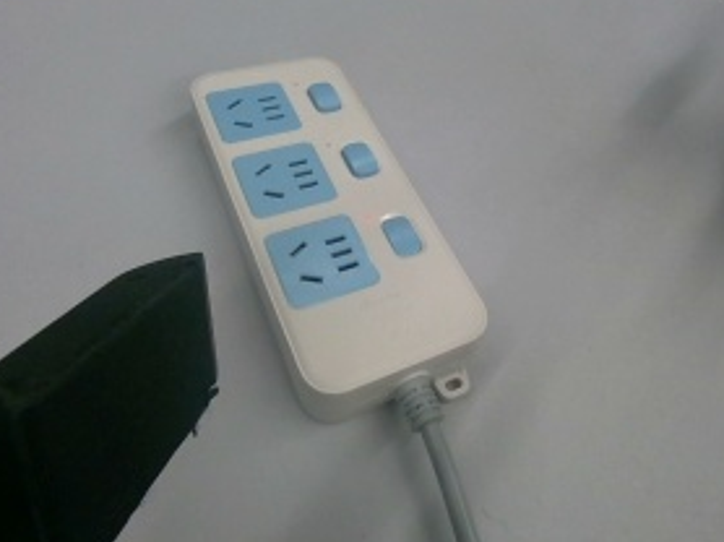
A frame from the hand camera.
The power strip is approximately 7 cm in width.
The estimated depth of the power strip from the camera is 20 cm.
